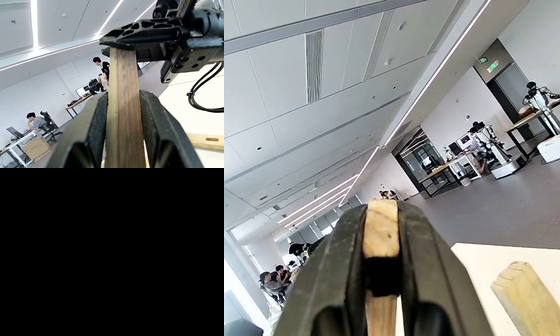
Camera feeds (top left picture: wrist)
> Nearer to camera: the wooden bar @ 122,116, or pixel 216,49? Answer in JSON.
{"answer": "wooden bar @ 122,116"}
> Nearer to camera: pixel 196,64, or pixel 143,114? Answer in JSON.
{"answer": "pixel 143,114"}
> Nearer to camera: pixel 101,102, or pixel 128,64? Answer in JSON.
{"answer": "pixel 101,102"}
> Find the depth of pixel 116,161. Answer in cm. Answer in JSON.
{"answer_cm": 7.0}
> Say how far pixel 196,64 is from the wooden bar @ 122,116. Answer in cm. Answer in JSON.
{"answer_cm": 11.0}
> Report the depth value at pixel 124,88. Answer in cm. Answer in JSON.
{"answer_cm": 8.9}
